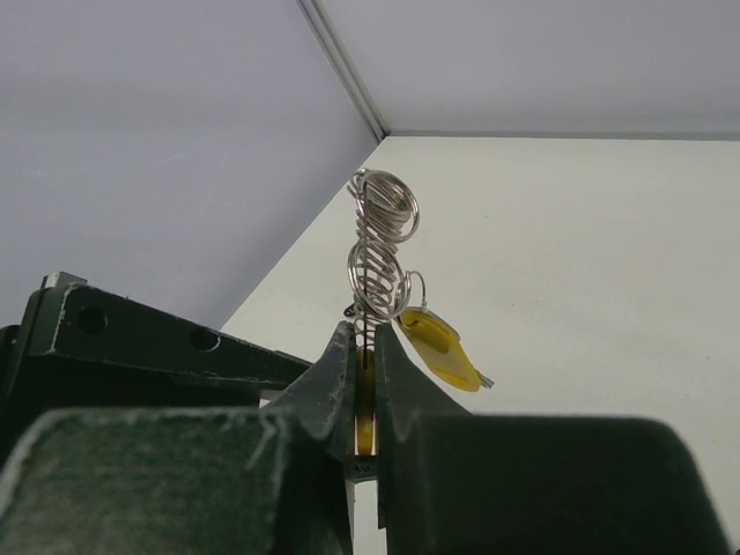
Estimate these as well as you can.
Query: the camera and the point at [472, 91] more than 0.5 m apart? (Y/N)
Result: Y
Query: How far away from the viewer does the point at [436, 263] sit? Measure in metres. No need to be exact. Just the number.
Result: 0.64
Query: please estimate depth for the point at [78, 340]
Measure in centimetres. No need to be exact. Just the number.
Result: 12
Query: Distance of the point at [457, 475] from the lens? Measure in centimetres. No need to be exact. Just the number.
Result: 3
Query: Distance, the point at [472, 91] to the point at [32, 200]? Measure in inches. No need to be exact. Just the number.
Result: 27
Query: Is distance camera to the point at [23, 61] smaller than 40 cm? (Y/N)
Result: N
